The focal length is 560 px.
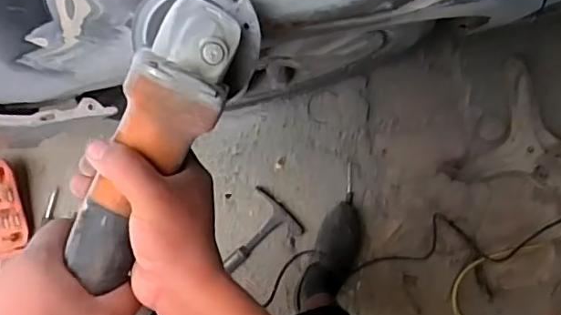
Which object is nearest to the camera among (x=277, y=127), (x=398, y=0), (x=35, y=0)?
(x=35, y=0)

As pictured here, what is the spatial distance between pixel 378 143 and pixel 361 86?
0.143 meters

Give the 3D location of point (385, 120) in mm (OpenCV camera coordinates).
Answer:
(258, -90, 1359)

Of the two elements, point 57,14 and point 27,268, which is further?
point 57,14

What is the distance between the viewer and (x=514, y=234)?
1.366m

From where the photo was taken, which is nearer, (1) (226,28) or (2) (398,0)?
(1) (226,28)

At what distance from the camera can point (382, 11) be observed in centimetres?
58.5

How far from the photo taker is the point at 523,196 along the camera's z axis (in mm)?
1332

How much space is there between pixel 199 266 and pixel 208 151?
2.967 ft

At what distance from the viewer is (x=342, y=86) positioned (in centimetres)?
133.9

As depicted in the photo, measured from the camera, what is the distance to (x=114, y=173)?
392 millimetres

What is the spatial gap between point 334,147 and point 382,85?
195 mm

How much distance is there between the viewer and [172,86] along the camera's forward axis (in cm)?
39.2

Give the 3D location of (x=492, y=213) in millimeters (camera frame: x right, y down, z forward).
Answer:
(534, 141, 1378)

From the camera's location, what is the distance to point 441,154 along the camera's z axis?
4.490 ft

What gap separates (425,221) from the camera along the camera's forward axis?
1353 mm

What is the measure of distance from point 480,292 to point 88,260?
3.900 ft

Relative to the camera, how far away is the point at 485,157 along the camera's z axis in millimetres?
1381

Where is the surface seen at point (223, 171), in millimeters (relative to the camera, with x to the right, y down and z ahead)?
(-130, 33, 1295)

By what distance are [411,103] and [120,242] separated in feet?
3.530

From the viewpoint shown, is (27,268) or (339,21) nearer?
(27,268)

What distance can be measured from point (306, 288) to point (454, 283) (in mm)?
412

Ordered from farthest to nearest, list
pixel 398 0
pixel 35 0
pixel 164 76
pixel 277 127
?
pixel 277 127
pixel 398 0
pixel 35 0
pixel 164 76
